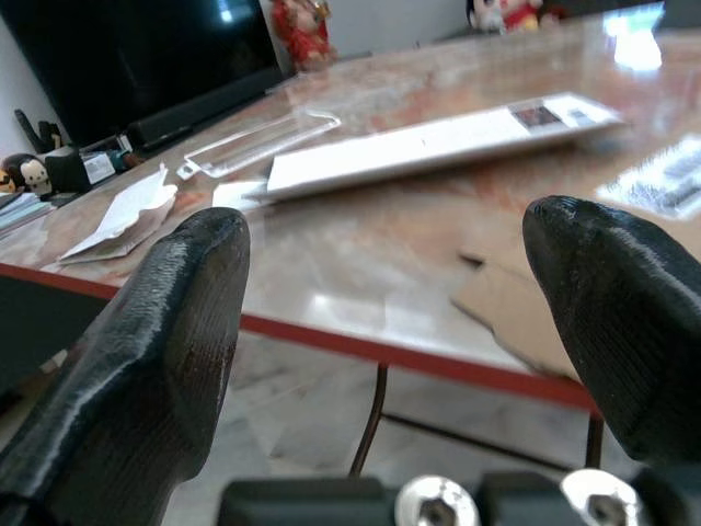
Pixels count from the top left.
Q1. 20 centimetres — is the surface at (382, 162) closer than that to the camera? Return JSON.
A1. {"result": false}

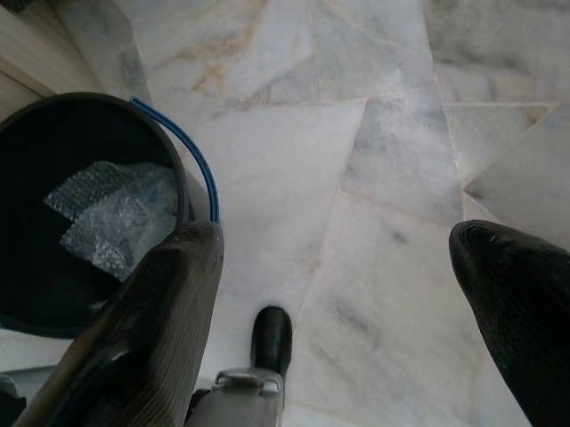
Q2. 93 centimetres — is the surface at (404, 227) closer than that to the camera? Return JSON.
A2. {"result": true}

